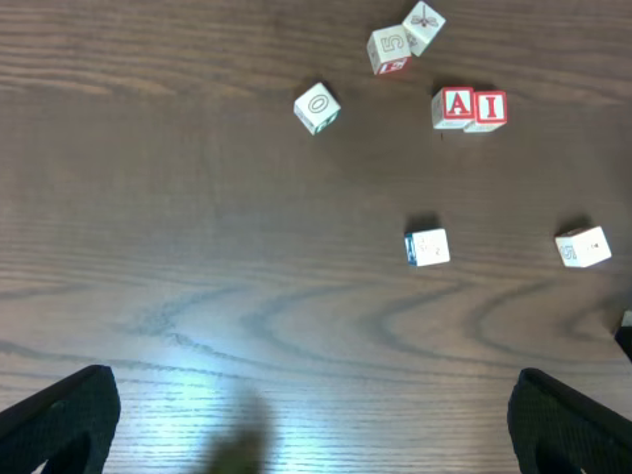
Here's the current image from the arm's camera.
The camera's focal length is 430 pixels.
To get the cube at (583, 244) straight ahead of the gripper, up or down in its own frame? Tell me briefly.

You'd move down.

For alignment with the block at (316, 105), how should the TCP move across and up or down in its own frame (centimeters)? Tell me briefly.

Jog 0.6 cm to the right and 1.0 cm up.

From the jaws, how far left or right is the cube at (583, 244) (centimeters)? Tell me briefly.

Approximately 25.4 cm to the right.

